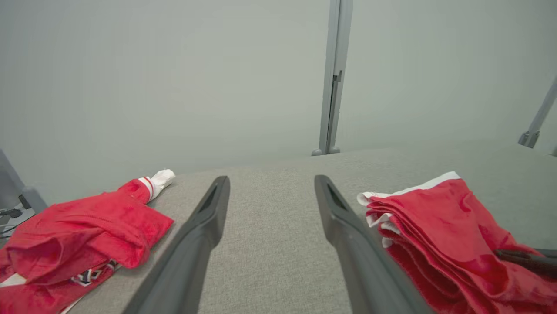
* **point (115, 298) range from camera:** 20.7 centimeters.
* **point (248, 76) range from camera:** 62.1 centimeters.
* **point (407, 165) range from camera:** 41.3 centimeters.
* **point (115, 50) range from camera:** 52.3 centimeters.
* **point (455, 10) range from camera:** 63.6 centimeters.
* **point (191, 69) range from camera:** 58.2 centimeters.
